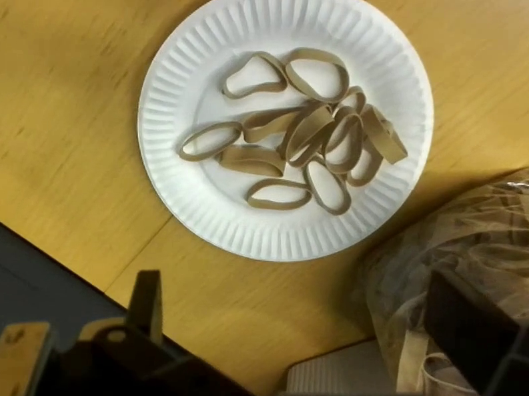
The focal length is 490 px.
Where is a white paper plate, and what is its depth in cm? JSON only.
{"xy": [240, 25], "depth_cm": 35.0}
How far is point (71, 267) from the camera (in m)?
0.51
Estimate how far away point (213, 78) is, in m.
0.38
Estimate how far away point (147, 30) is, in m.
0.37
